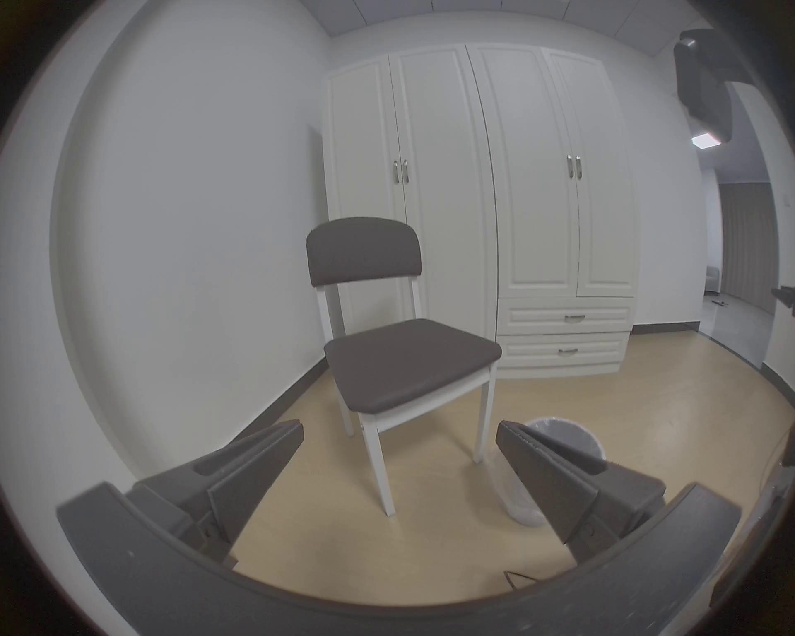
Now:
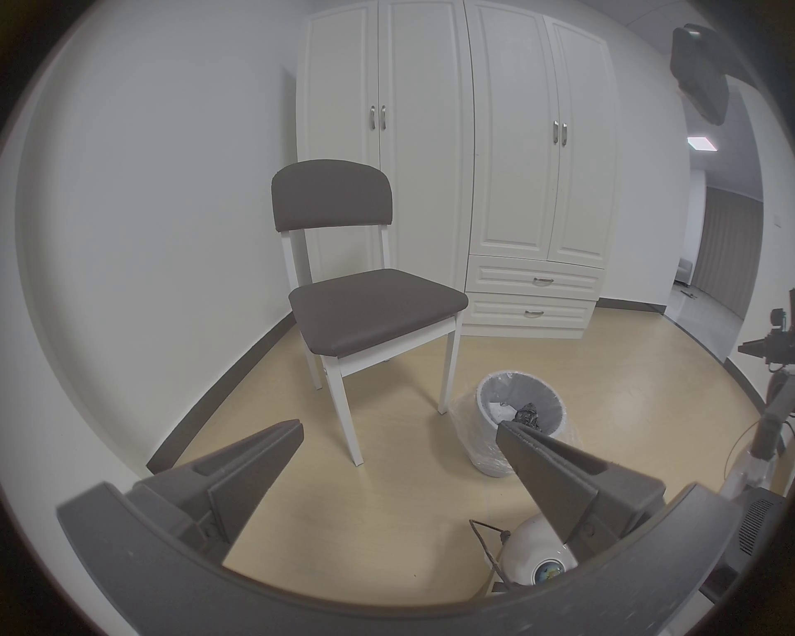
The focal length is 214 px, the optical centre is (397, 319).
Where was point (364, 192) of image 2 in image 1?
[394, 247]
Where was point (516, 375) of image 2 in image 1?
[553, 421]
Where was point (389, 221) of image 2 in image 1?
[418, 272]
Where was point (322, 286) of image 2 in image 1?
[355, 339]
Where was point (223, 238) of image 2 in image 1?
[261, 289]
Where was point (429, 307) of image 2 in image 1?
[462, 360]
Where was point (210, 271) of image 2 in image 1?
[248, 320]
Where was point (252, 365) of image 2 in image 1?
[286, 410]
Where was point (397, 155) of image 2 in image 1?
[421, 207]
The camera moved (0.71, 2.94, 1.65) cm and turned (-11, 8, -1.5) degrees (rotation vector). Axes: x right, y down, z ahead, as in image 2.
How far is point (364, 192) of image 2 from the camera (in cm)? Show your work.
Same point in image 1: (394, 247)
Lens distortion: too large to triangulate
Depth by eye ≈ 61.5 cm
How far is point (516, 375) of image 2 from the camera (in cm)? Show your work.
Same point in image 1: (553, 421)
Lens distortion: too large to triangulate
Depth by eye ≈ 53.9 cm
